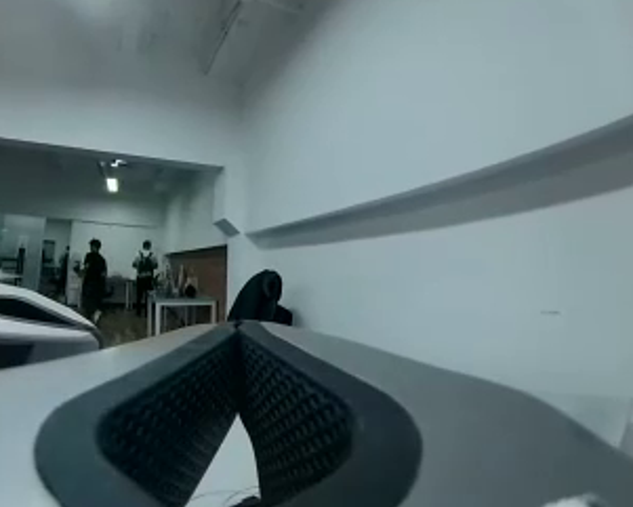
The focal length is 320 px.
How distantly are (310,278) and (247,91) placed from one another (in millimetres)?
2057

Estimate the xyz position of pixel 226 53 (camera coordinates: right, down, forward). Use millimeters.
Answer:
(-819, -1895, 2520)

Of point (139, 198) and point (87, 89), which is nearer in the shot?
point (87, 89)

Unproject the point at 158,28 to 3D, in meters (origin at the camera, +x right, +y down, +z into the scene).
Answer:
(-1.382, -2.001, 2.120)

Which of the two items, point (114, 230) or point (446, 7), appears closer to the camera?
point (446, 7)

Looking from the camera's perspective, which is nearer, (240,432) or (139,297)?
(240,432)

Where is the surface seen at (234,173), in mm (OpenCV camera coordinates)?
(-796, -771, 2953)

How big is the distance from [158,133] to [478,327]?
9.201 feet

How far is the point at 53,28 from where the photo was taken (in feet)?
5.867

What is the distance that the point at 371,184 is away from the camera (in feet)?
4.995

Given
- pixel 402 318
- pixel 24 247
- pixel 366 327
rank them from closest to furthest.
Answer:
pixel 402 318, pixel 366 327, pixel 24 247

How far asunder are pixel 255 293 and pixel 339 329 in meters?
0.575

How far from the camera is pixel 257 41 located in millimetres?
2397

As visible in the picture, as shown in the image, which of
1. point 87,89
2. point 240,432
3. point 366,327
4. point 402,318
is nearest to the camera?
point 240,432

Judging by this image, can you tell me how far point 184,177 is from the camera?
15.883 feet

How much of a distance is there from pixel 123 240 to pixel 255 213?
3.101m

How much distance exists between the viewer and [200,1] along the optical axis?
1.904m

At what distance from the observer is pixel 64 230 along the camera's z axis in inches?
157.80

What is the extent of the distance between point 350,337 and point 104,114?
2.697 meters

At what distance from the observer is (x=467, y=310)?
129.0 centimetres

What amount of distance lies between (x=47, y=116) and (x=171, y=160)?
1234 mm

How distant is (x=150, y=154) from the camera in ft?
8.162

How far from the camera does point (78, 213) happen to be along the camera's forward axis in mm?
4089
